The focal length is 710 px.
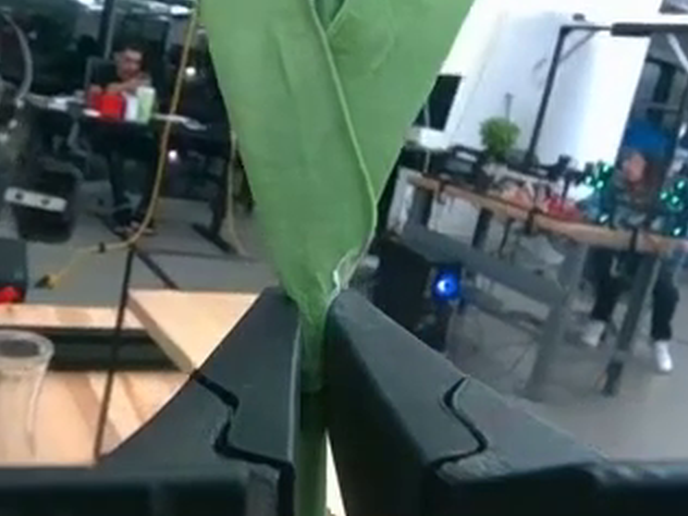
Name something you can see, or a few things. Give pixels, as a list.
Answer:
- green stem (314, 469)

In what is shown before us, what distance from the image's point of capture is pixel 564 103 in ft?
14.182

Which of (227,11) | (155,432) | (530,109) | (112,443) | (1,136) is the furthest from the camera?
(530,109)

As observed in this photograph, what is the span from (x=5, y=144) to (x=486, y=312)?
3.399 meters

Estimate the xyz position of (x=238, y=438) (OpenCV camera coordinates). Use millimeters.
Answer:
(-10, 16, 63)

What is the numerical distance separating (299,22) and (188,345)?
392 millimetres

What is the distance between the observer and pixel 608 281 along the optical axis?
366.9cm

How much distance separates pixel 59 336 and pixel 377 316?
2.335ft

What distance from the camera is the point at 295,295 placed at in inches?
3.86

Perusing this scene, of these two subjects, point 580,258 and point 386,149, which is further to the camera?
point 580,258

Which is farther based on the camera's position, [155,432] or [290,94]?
[290,94]

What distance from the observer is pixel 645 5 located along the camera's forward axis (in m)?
4.416

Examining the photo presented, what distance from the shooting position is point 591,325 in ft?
12.236

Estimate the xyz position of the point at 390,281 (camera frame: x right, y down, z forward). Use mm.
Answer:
(224, 115, 3698)

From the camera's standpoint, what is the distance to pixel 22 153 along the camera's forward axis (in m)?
0.506

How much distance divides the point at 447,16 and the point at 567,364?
146.67 inches

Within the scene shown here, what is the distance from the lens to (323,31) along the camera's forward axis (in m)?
0.102

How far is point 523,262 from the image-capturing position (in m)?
3.745
